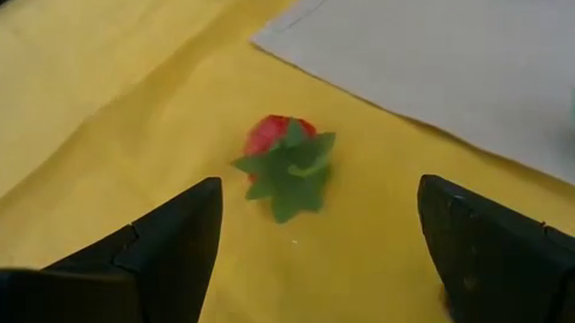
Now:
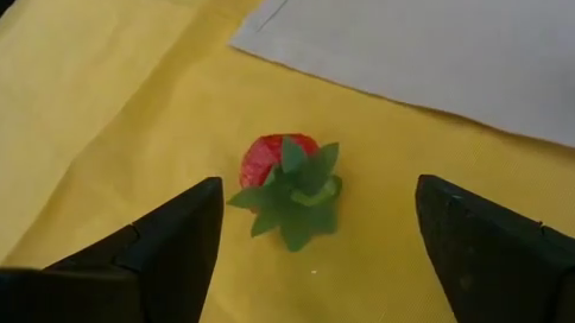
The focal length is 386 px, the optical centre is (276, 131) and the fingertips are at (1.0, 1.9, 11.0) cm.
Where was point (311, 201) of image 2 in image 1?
[304, 173]
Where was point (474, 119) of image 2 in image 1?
[454, 135]
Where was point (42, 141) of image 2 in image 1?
[58, 97]
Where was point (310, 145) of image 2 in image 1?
[311, 130]
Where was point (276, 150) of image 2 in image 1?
[282, 126]
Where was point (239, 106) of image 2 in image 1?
[251, 92]
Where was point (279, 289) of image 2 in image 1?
[265, 257]
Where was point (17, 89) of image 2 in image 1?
[40, 48]
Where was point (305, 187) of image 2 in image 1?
[302, 163]
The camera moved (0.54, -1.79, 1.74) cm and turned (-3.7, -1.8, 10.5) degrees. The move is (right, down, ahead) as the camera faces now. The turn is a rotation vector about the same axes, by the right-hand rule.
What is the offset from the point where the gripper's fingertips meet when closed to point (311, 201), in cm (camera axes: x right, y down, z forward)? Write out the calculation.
In image 1: (304, 173)
Lens distortion: small
Without the rotation = (304, 173) rotated by (3.7, 1.8, -10.5) degrees = (321, 141)
Shift in y = 141 - 201 = -60 px
Pixels from centre = 141 - 131 = 10 px
Depth = (focal length × move down - pixels from centre × move ahead) / shift = (386 × (-1.79) - 10 × 1.74) / (-60) = (-690.94 - 17.4) / (-60) = -708.34 / (-60) = 11.8 cm
Right of the camera = (x - centre x) × depth / focal length = (311 - 276) × 11.8 / 386 = 1.1 cm
Down from the camera = (y - centre y) × depth / focal length = (201 - 131) × 11.8 / 386 = 2.1 cm
Offset = (right, down, depth) - fingertips = (1.1, 2.1, 11.8) - (1.0, 1.9, 11.0) = (0.1, 0.2, 0.8) cm
Between the fingers? maybe
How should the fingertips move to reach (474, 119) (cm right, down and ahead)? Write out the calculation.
In image 1: (454, 135)
Lens distortion: small
Without the rotation = (454, 135) rotated by (3.7, 1.8, -10.5) degrees = (465, 76)
Shift in y = 76 - 119 = -43 px
Pixels from centre = 76 - 131 = -55 px
Depth = (focal length × move down - pixels from centre × move ahead) / shift = (386 × (-1.79) - (-55) × 1.74) / (-43) = (-690.94 - (-95.7)) / (-43) = -595.24 / (-43) = 13.8 cm
Right of the camera = (x - centre x) × depth / focal length = (474 - 276) × 13.8 / 386 = 7.1 cm
Down from the camera = (y - centre y) × depth / focal length = (119 - 131) × 13.8 / 386 = -0.4 cm
Offset = (right, down, depth) - fingertips = (7.1, -0.4, 13.8) - (1.0, 1.9, 11.0) = (6.1, -2.3, 2.8) cm
Between the fingers? no
